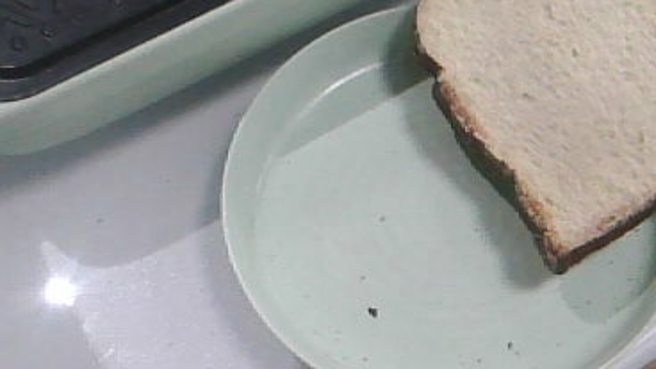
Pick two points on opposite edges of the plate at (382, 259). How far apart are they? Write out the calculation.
Actual size: about 17.6 cm
Edges: (249, 109), (608, 361)
Size in pixels = sqrt((608 - 249)^2 + (361 - 109)^2) = 439 px
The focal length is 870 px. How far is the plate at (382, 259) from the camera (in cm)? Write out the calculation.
Distance from the camera = focal length * actual size / size in pixels = 870 * 17.6 / 439 = 34.9 cm
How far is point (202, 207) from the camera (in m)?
0.363
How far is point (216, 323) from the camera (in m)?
0.344
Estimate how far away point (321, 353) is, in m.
0.332
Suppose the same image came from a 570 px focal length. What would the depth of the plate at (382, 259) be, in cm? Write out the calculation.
Distance from the camera = focal length * actual size / size in pixels = 570 * 17.6 / 439 = 22.9 cm
